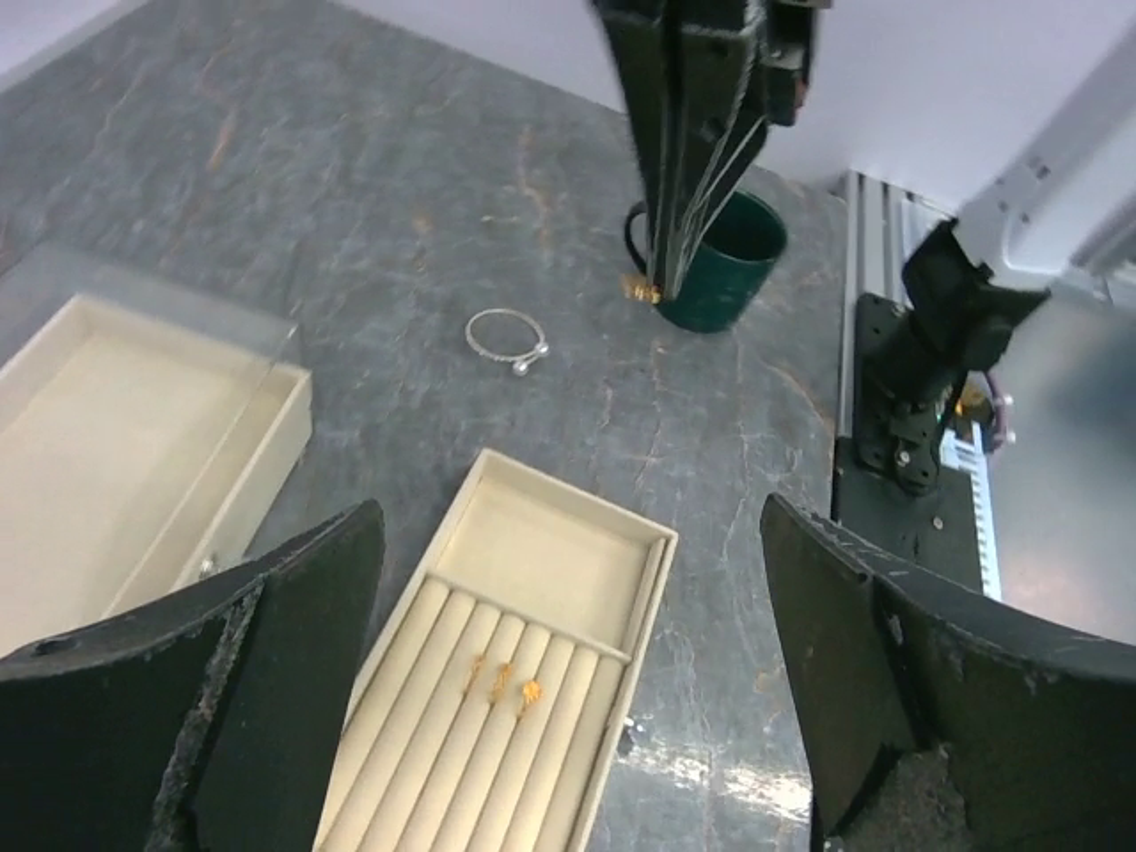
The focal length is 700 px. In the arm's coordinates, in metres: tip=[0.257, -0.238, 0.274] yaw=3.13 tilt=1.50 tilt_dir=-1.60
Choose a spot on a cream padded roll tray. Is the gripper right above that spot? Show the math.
Cream padded roll tray: at (529, 599)
Where the gripper would land: (490, 748)
Gap right in the image ≈ 0.018 m
Gap up in the image ≈ 0.084 m
Image right, in the arm's axes = (cos(yaw), sin(yaw)) = (cos(3.13), sin(3.13)) = (-1.000, 0.012)
Image up, in the arm's axes = (-sin(yaw), cos(yaw)) = (-0.012, -1.000)
Move = gap right × image right + gap up × image up = 0.018 × (-1.000, 0.012) + 0.084 × (-0.012, -1.000) = (-0.019, -0.084) m
Target = tip + move = (0.257, -0.238) + (-0.019, -0.084) = (0.238, -0.322) m
Length of the move = √((-0.019)² + (-0.084)²) = 0.086 m
Lined up (within 0.02 m)? 0.086 ≥ 0.02, so no
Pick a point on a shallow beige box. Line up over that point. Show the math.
Shallow beige box: at (155, 435)
Where the gripper would land: (490, 748)
Gap right in the image ≈ -0.192 m
Gap up in the image ≈ 0.140 m
Image right, in the arm's axes = (cos(yaw), sin(yaw)) = (cos(3.13), sin(3.13)) = (-1.000, 0.012)
Image up, in the arm's axes = (-sin(yaw), cos(yaw)) = (-0.012, -1.000)
Move = gap right × image right + gap up × image up = -0.192 × (-1.000, 0.012) + 0.140 × (-0.012, -1.000) = (0.190, -0.142) m
Target = tip + move = (0.257, -0.238) + (0.190, -0.142) = (0.447, -0.380) m
Length of the move = √(0.190² + (-0.142)²) = 0.237 m
Lined up before moving (within 0.02 m)? 0.237 ≥ 0.02, so no
